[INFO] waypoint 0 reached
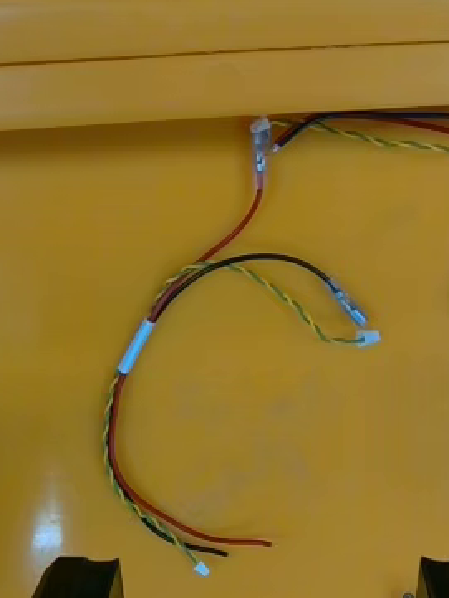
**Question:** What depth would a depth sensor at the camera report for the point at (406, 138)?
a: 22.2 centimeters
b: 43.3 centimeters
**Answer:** a

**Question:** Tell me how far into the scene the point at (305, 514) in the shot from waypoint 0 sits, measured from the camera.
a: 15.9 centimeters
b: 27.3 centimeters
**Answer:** b

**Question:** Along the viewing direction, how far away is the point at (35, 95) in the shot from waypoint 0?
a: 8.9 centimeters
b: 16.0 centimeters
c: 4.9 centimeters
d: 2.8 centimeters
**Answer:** b

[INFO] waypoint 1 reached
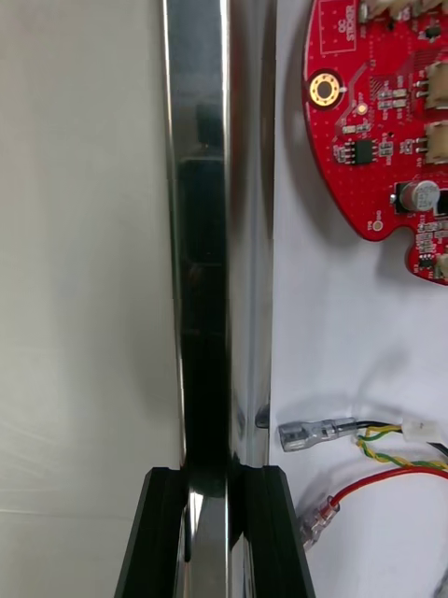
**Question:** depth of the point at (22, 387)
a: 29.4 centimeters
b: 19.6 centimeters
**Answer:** b

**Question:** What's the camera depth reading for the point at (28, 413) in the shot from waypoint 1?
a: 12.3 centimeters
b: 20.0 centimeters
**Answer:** b

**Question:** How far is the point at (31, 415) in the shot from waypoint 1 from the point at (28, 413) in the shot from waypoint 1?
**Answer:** 0.2 centimeters

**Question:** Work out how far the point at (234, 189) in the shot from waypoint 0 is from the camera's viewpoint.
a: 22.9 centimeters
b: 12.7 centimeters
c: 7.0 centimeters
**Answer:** a

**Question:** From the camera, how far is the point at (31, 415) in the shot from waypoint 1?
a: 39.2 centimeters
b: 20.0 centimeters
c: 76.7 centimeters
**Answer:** b

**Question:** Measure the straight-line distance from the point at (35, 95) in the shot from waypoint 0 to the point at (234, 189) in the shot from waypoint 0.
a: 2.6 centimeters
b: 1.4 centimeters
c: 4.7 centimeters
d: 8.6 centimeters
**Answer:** d

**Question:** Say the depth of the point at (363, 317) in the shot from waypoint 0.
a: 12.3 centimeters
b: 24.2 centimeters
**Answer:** b

